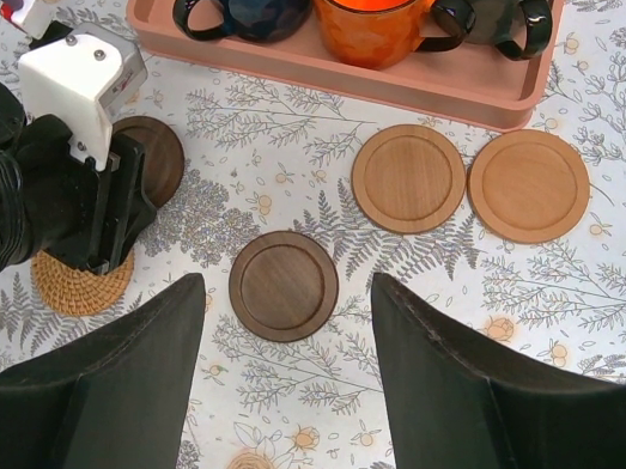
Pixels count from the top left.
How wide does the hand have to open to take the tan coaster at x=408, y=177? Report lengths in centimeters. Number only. 9
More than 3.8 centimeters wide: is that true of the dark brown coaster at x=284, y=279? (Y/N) Y
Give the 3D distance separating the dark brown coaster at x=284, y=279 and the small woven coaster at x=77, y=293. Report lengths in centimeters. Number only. 18
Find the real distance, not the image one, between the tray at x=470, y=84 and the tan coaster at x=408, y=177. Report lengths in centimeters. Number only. 9
